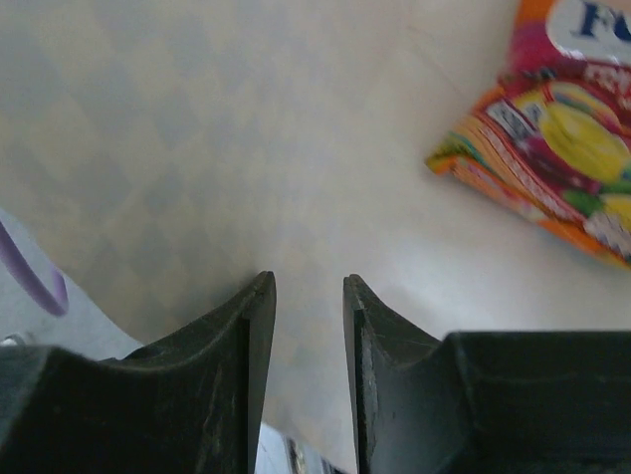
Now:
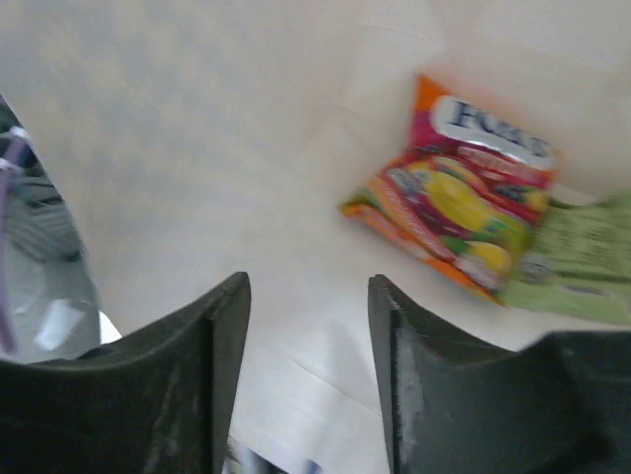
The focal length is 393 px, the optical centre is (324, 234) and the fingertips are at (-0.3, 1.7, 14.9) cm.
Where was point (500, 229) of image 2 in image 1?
out of view
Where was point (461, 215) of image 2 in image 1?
[589, 162]
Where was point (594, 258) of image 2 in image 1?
out of view
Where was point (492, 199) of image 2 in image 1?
out of view
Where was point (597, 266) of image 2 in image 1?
out of view
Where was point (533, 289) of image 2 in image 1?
out of view
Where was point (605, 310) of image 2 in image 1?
out of view
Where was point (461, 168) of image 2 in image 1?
[588, 97]
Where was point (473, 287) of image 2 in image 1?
[603, 254]
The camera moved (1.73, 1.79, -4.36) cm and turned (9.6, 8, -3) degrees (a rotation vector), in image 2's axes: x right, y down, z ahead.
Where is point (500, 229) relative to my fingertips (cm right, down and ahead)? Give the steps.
Same point in image 1: out of view, so can't triangulate
Estimated depth ≈ 27.4 cm
Right of the camera = (x − centre x) × depth ÷ focal length = (500 − 324) × 27.4 ÷ 393 = 12.3 cm
Down from the camera = (y − centre y) × depth ÷ focal length = (229 − 234) × 27.4 ÷ 393 = -0.3 cm
From the fingertips = (right, down, depth) − fingertips = (12.3, -0.3, 27.4) − (-0.3, 1.7, 14.9) = (12.6, -2.0, 12.5) cm
Is that point where the fingertips would close? no
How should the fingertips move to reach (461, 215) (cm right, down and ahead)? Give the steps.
Same point in image 1: (589, 162)
Lens distortion: small
With the camera's turn undone = (589, 162) rotated by (-9.6, -8, 3) degrees = (514, 243)
Shift in x = 514 − 461 = 53 px
Pixels from centre = 514 − 324 = 190 px
Depth = (focal length × move right − pixels from centre × move ahead) ÷ shift = (393 × 1.73 − 190 × (-4.36)) ÷ 53 = (679.89 − (-828.4)) ÷ 53 = 1508.29 ÷ 53 = 28.5 cm
Right of the camera = (x − centre x) × depth ÷ focal length = (461 − 324) × 28.5 ÷ 393 = 9.9 cm
Down from the camera = (y − centre y) × depth ÷ focal length = (215 − 234) × 28.5 ÷ 393 = -1.4 cm
From the fingertips = (right, down, depth) − fingertips = (9.9, -1.4, 28.5) − (-0.3, 1.7, 14.9) = (10.2, -3.1, 13.6) cm
Is that point where the fingertips would close? no
